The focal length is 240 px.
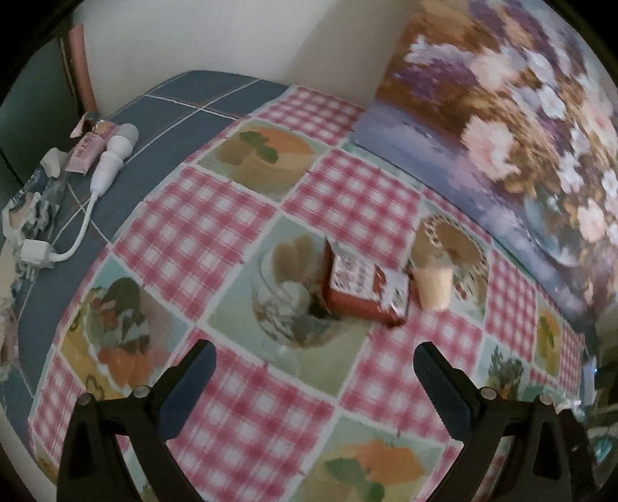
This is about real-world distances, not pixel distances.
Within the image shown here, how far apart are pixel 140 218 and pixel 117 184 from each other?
0.269 ft

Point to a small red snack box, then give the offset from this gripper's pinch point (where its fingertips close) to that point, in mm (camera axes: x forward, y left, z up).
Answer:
[365, 295], offset (41, -39, 17)

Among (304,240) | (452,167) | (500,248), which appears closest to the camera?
(304,240)

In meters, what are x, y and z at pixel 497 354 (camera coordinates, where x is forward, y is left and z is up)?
(0.197, -0.210, -0.094)

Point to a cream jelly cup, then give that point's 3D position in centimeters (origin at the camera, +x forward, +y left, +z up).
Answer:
[433, 288], at (18.3, -10.2, -1.4)

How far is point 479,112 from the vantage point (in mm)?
174

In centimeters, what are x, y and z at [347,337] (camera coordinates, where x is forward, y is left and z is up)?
(18.2, -2.7, -5.2)

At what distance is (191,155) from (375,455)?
1.167 ft

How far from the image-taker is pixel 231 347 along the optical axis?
164 millimetres

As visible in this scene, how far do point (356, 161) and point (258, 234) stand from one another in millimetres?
154

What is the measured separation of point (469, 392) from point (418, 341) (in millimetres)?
135

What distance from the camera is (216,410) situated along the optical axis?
14.3 centimetres

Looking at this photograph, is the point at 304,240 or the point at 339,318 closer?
the point at 339,318

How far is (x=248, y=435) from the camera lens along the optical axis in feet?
0.458

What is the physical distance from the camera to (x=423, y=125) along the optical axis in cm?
22.2

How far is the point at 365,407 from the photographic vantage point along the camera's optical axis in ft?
0.530

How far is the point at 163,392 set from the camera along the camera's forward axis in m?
0.062

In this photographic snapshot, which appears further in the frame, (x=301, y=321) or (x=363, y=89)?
(x=363, y=89)

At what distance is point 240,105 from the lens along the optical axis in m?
0.286
